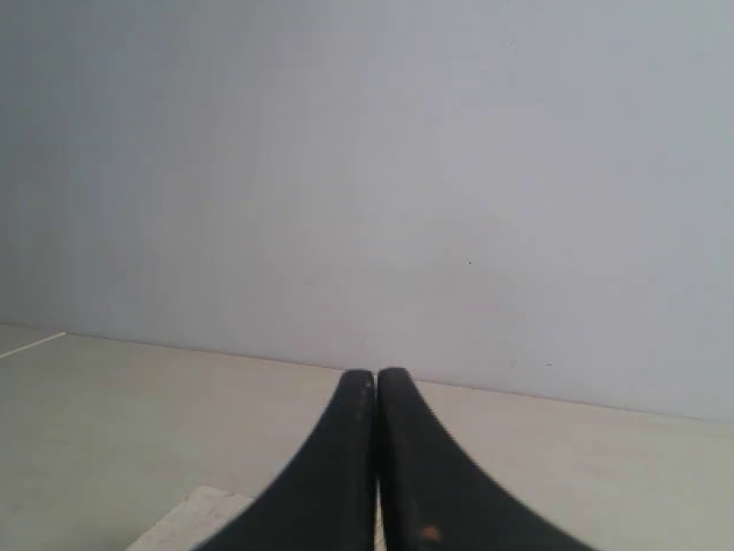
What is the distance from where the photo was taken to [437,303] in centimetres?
72.6

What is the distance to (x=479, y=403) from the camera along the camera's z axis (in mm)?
695

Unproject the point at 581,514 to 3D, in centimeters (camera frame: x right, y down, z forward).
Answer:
(18.0, 20.0, 49.5)

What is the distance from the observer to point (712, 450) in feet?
1.897

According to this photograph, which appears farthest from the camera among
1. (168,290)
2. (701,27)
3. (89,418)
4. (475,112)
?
(168,290)

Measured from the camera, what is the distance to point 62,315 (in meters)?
1.006

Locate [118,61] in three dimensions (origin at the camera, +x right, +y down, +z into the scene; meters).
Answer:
(-0.357, -0.308, 0.819)

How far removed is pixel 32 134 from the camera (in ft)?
3.044

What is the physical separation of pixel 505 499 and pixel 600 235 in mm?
607

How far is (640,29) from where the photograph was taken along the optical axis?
56.3 centimetres

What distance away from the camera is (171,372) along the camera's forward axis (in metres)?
0.841

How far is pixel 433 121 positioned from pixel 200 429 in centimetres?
44.8

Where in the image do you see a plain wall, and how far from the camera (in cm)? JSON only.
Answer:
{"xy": [345, 170], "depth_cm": 72.7}

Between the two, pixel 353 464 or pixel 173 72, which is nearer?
pixel 353 464

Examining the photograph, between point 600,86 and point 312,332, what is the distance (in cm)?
47.7

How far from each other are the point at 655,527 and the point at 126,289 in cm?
79.2

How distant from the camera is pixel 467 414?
2.212 ft

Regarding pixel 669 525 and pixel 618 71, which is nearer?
pixel 669 525
